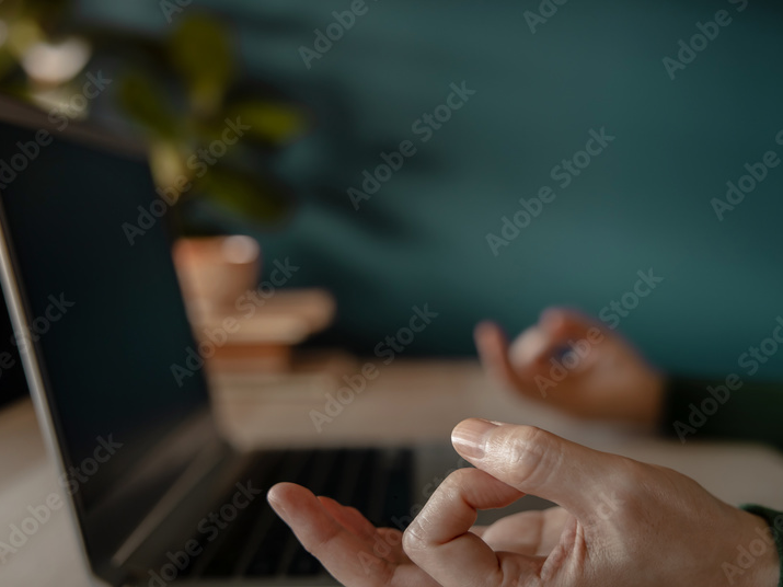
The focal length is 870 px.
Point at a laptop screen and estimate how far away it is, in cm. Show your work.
Pixel: (95, 307)
Endpoints: (53, 129), (141, 517)
Apparent size = √((141 - 53)² + (517 - 129)²) = 398 px
True size ≈ 16.1 cm
Depth = focal length · true size / apparent size = 870 · 16.1 / 398 = 35.2 cm
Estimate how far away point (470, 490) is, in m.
0.25
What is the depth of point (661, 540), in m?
0.26
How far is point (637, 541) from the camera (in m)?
0.25
